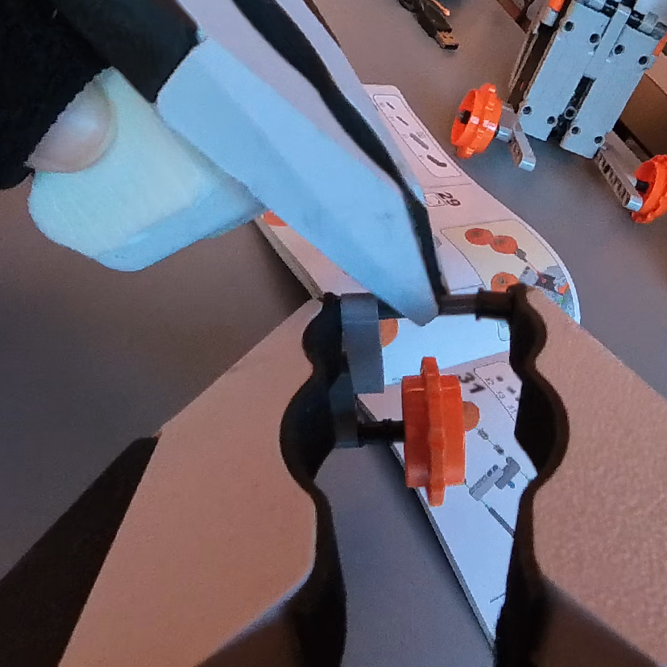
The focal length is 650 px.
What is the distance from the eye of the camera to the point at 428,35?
1.429 ft

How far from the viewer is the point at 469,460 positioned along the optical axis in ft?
0.720

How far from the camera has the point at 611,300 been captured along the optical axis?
312 mm

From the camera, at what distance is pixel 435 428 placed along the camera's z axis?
133 millimetres

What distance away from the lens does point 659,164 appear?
346 millimetres

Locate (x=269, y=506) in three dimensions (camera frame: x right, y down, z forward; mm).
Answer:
(-7, 22, 83)

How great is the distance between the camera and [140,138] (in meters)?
0.125

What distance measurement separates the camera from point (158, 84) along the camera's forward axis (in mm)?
110

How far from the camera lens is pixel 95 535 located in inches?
3.25

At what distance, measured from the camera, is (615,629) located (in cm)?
6.2
